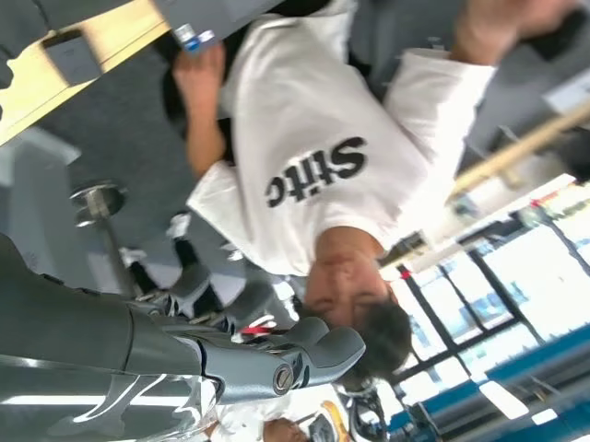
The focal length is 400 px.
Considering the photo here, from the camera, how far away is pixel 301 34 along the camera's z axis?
0.83 metres

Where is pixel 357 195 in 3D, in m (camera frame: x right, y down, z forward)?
(0.121, -0.050, 0.808)

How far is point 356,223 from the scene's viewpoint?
79.5 cm

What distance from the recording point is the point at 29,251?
1340mm

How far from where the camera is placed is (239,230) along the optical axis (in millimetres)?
935

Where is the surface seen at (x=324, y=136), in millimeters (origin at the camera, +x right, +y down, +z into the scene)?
(57, -173, 826)

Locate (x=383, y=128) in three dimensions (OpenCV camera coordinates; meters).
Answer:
(0.170, -0.182, 0.803)

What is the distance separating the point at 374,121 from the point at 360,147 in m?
0.06

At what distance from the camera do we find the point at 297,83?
2.738 feet

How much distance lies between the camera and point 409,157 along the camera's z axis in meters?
0.80

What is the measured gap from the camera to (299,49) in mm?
835

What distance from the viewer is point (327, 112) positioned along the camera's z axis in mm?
824

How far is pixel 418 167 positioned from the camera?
79.7 cm
